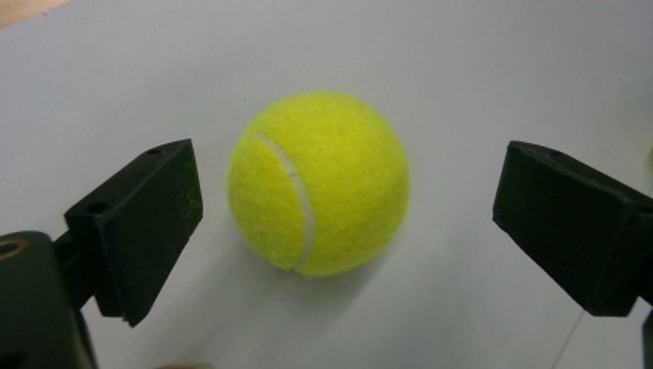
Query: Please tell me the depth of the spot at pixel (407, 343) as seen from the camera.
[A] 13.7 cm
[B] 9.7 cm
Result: A
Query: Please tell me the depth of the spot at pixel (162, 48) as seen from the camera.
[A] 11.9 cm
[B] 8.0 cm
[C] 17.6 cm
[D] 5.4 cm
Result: C
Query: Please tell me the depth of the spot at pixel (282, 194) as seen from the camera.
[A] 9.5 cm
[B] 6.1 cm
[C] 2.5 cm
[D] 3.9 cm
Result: A
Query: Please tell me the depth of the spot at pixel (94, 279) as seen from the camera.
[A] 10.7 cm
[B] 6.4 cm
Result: B
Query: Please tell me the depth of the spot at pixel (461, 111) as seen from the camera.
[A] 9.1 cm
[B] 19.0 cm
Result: B
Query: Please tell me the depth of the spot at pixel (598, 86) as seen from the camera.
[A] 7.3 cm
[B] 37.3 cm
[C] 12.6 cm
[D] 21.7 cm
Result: D
